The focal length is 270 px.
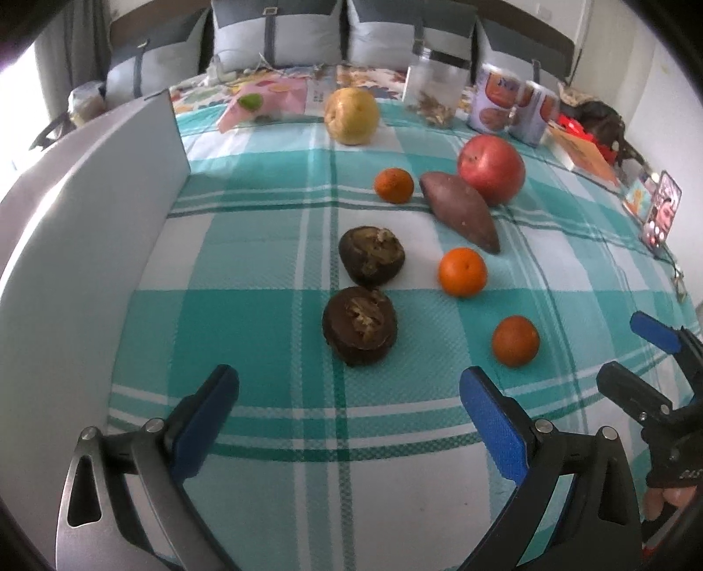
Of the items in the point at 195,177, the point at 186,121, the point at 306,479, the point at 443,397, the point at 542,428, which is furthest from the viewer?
the point at 186,121

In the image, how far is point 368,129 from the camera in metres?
0.246

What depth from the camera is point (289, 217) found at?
19.9 cm

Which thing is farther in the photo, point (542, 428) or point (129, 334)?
point (129, 334)

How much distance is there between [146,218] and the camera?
0.547 ft

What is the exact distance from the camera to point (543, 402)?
13.0cm

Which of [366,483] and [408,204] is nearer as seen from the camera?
[366,483]

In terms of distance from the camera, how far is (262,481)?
10.5 centimetres

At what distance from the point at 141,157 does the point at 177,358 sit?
0.507 feet

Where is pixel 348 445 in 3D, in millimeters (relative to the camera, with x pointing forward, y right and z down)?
(120, 0, 77)

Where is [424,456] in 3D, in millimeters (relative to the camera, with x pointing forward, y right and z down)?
(117, 39, 85)

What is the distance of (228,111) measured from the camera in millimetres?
259

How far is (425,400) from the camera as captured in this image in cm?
13.3

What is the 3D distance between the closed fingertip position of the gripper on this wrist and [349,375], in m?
0.014

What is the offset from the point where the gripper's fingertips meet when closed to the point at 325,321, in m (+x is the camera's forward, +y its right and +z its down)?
(0.009, -0.011, -0.019)

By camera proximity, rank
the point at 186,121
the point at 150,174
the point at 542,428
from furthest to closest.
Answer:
the point at 186,121 → the point at 150,174 → the point at 542,428

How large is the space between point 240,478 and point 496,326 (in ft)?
0.577

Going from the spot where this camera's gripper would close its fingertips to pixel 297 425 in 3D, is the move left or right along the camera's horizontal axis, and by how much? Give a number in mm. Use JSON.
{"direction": "left", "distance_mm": 25}

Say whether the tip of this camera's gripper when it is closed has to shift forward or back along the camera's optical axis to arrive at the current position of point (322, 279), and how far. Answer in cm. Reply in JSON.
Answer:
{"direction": "forward", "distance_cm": 4.0}

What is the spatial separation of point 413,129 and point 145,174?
31.3 centimetres

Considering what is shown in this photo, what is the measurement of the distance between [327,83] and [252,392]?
394mm

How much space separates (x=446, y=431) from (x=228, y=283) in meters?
0.157

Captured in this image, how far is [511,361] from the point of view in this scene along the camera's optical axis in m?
0.134

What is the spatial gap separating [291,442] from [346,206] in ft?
0.560

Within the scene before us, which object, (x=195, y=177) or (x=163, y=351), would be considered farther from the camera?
(x=195, y=177)

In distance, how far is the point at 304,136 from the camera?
275 mm

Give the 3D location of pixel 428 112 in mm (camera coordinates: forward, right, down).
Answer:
(329, 120, -265)
